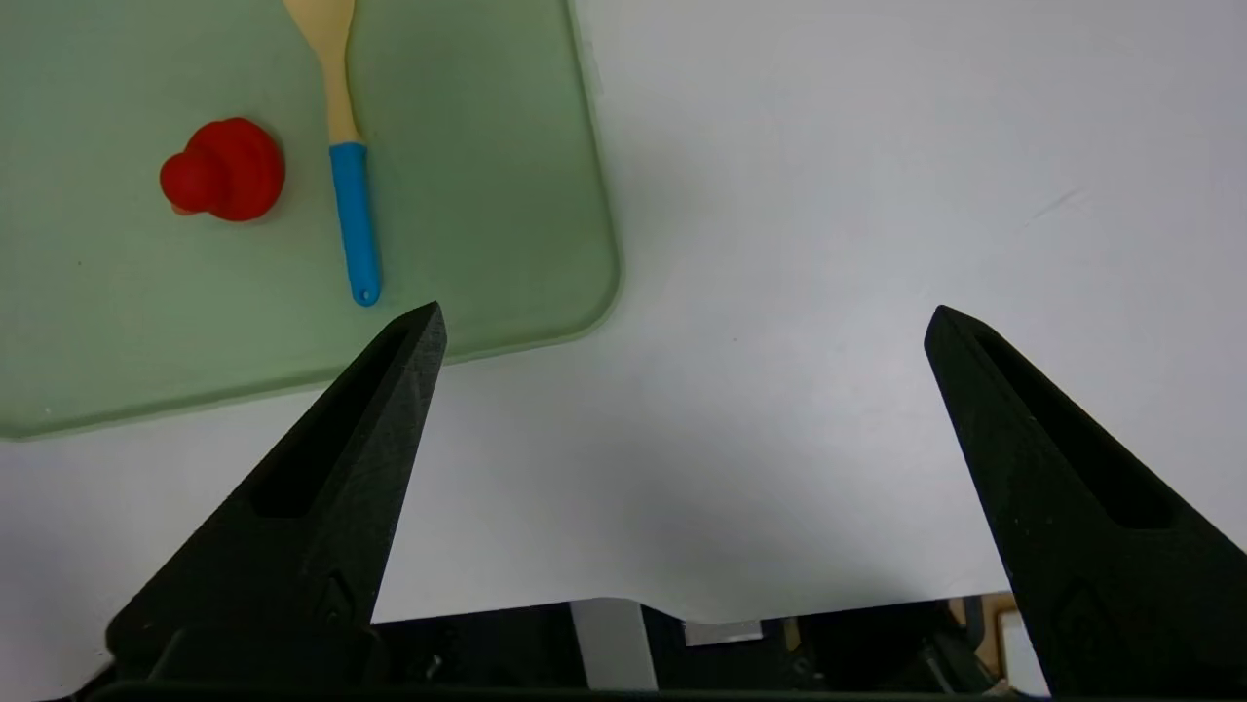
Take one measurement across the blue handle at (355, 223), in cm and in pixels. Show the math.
Real size ≈ 7.8 cm
Opposite edges: (347, 142), (365, 306)
Apparent size = √((365 − 347)² + (306 − 142)²) = 165 px
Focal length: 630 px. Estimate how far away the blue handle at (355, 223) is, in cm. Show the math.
Depth = focal length × real size / apparent size = 630 × 7.8 / 165 = 29.8 cm
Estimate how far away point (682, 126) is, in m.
0.297
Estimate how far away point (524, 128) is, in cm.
30.2
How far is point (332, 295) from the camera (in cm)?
32.7
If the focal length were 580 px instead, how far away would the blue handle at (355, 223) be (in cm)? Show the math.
Depth = focal length × real size / apparent size = 580 × 7.8 / 165 = 27.4 cm
